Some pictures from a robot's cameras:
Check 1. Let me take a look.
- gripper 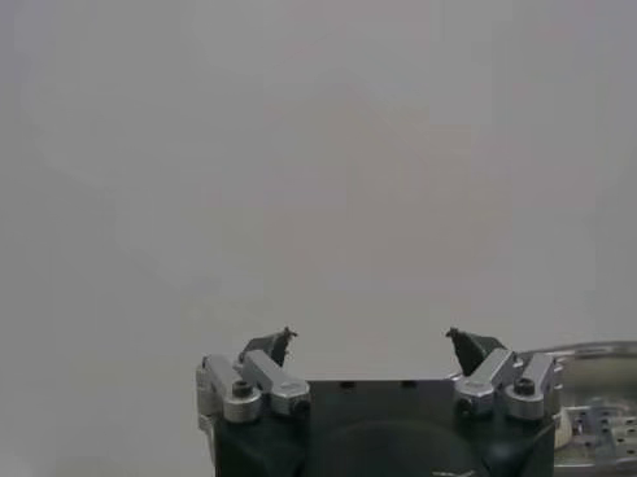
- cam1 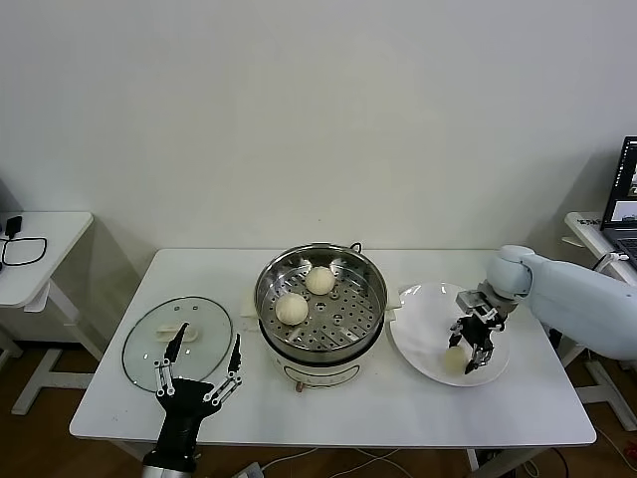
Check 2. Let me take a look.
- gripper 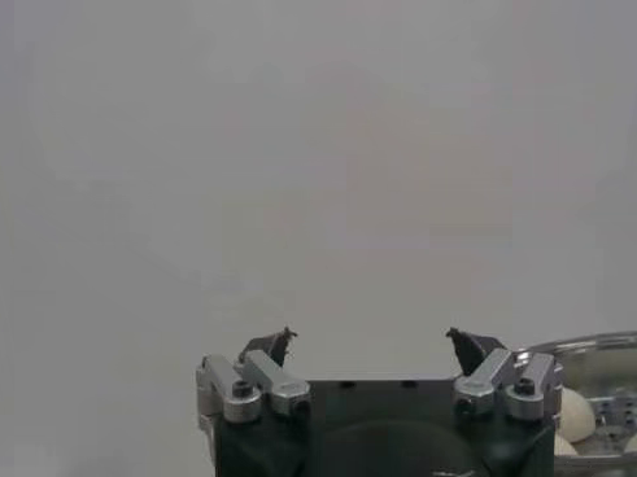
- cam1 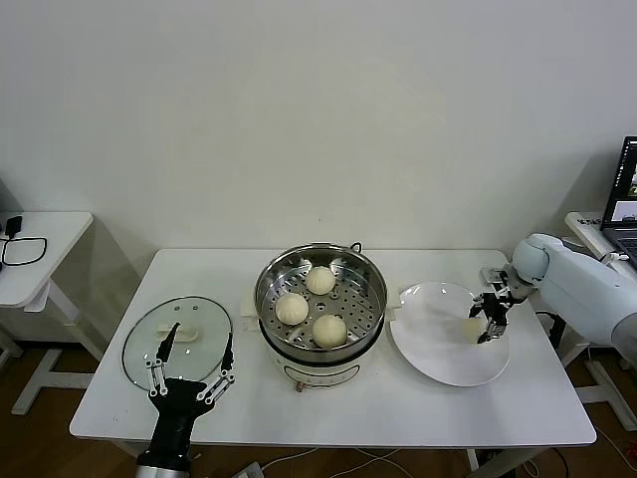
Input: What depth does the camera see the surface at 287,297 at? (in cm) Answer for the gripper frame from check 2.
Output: 69.6 cm
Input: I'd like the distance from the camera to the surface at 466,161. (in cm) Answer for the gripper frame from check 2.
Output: 69.3 cm
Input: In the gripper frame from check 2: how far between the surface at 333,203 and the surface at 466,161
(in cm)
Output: 23.1 cm
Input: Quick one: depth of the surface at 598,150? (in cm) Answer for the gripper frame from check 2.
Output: 68.6 cm
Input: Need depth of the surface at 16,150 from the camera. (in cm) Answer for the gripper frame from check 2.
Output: 68.2 cm
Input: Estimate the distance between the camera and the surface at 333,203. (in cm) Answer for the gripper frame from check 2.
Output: 69.1 cm
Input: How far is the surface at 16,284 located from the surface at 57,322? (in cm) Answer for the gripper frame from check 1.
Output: 8.6 cm
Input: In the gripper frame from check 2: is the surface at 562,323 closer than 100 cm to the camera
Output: yep
